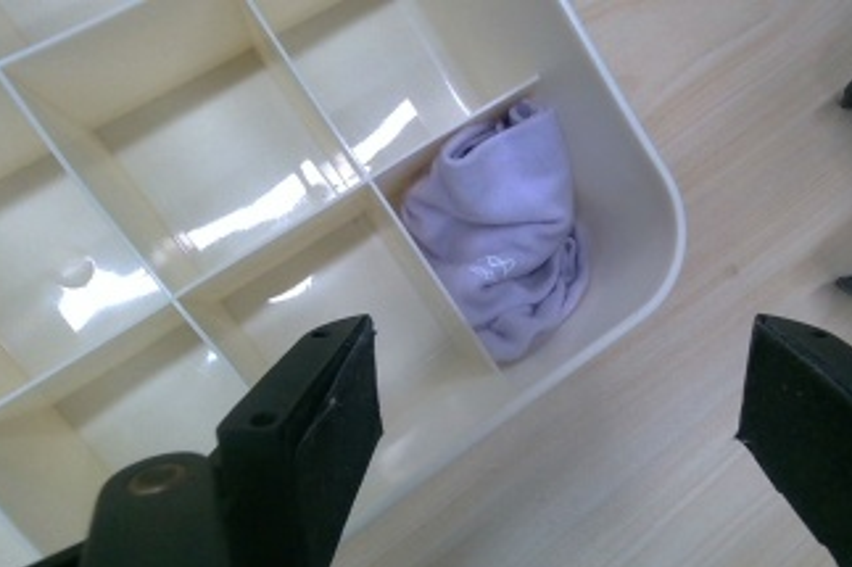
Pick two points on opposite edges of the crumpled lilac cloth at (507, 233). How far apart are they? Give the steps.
Physical span ≈ 4.8 cm
Endpoints: (438, 278), (573, 191)
Span in the image = √((573 - 438)² + (278 - 191)²) = 161 px
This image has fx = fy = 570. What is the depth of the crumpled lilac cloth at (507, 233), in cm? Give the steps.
Distance = focal length × physical span / span in the image = 570 × 4.8 / 161 = 17.0 cm
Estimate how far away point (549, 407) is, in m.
0.219
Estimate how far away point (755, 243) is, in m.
0.242
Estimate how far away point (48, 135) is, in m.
0.131
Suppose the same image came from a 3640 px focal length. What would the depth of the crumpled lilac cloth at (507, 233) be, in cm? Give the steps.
Distance = focal length × physical span / span in the image = 3640 × 4.8 / 161 = 108.5 cm
